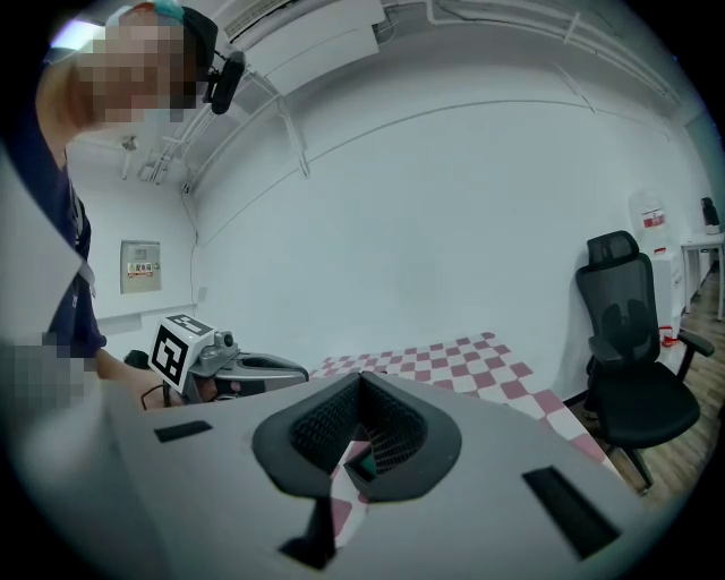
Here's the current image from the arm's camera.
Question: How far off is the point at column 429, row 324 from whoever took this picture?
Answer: ~0.879 meters

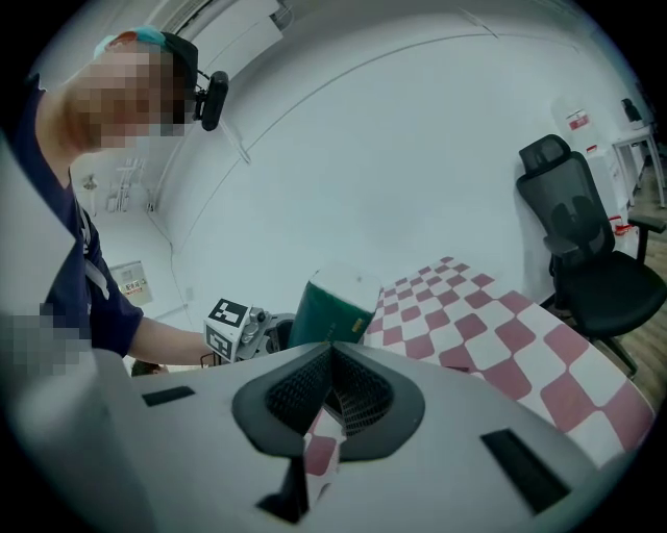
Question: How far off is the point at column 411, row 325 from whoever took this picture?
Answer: ~0.455 meters

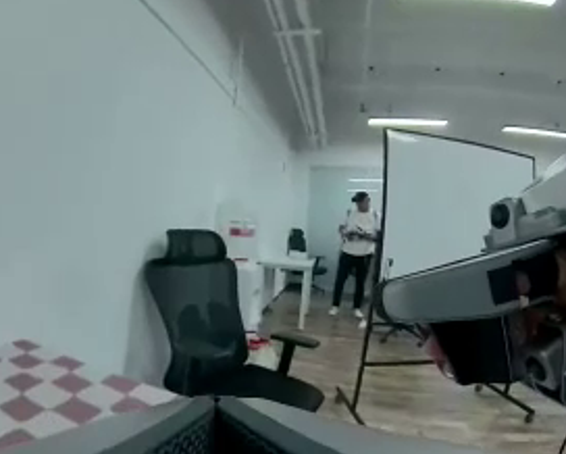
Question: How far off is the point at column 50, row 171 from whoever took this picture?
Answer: ~0.782 meters

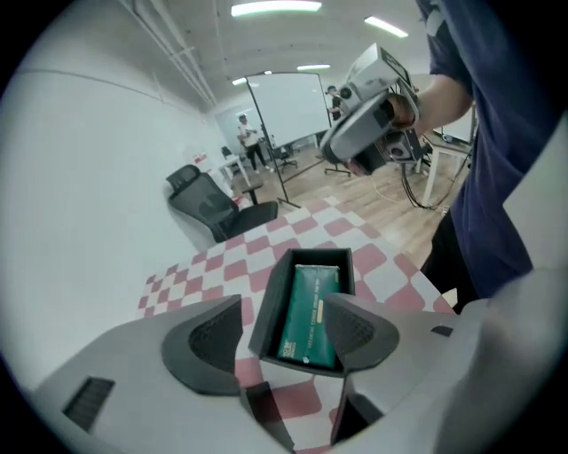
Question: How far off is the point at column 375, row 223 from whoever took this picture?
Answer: ~1.247 meters

